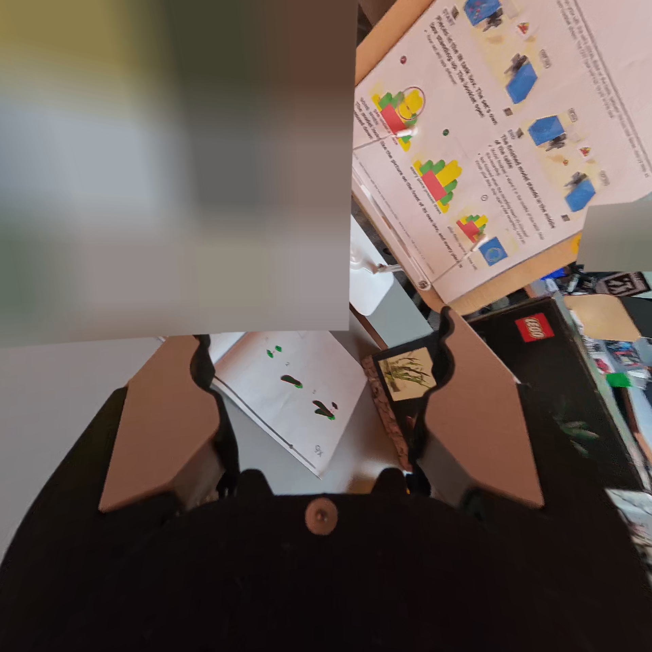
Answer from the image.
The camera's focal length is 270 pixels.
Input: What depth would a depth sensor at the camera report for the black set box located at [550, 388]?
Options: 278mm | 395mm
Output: 278mm
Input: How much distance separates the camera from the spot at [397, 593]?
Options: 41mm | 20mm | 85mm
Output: 41mm
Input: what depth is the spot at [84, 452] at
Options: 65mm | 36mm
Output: 65mm
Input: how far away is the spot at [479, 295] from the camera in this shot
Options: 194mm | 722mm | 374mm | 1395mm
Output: 374mm
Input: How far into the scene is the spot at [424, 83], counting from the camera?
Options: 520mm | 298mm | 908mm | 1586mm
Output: 298mm
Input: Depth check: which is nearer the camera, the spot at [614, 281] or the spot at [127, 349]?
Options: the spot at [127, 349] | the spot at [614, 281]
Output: the spot at [127, 349]
